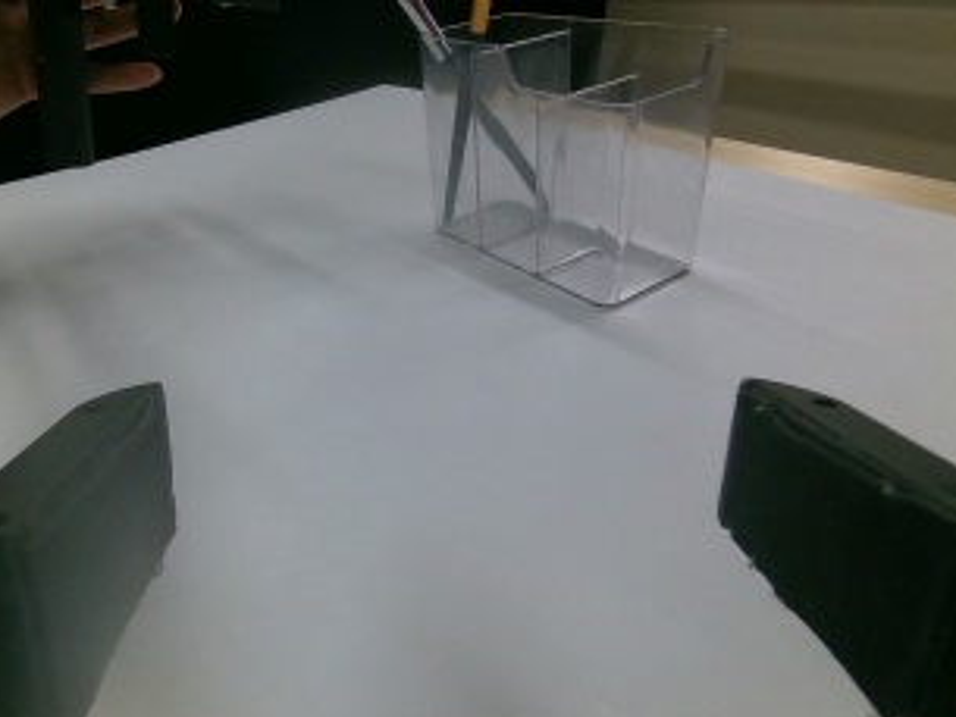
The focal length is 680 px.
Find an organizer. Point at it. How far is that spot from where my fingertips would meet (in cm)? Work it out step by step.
Where the fingertips would meet: pixel (441, 414), depth ≈ 11.2 cm
Organizer: pixel (572, 101), depth ≈ 25.4 cm
Forward = object depth - fingertip depth = 25.4 - 11.2 = 14.2 cm
Right of the fingertips ≈ 6.0 cm
Down from the fingertips ≈ -10.9 cm
Total distance = √(forward² + right² + down²) = √(14.2² + 6.0² + (-10.9)²) = 18.9 cm
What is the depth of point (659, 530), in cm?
19.0
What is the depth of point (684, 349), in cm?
25.8
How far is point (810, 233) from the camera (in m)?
0.321
